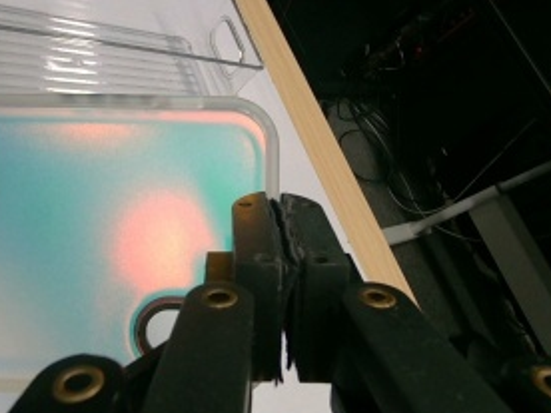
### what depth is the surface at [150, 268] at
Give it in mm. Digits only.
132

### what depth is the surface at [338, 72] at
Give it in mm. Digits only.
1777

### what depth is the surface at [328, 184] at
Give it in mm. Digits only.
507

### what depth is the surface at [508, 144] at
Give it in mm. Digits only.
1667

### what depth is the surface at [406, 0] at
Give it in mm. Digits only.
1500

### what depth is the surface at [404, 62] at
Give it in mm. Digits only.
1980

